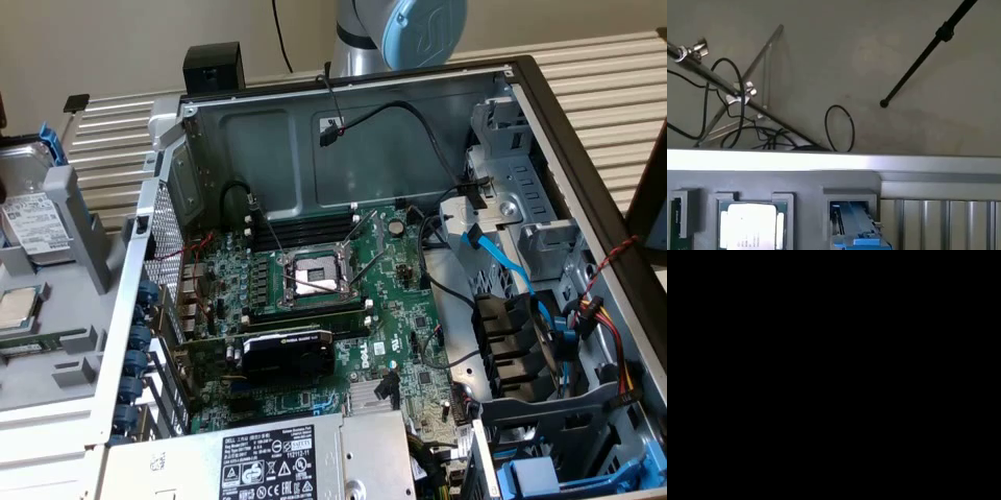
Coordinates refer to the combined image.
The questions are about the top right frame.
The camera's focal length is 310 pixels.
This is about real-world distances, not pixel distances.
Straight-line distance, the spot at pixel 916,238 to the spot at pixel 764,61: 39.3 in.
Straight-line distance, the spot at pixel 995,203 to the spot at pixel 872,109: 34.5 in.
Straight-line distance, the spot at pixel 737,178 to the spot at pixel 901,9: 43.4 in.
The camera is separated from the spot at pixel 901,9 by 46.6 in.
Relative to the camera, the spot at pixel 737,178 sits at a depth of 9.9 in.
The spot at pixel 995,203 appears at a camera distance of 10.3 in.
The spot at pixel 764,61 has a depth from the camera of 44.8 in.
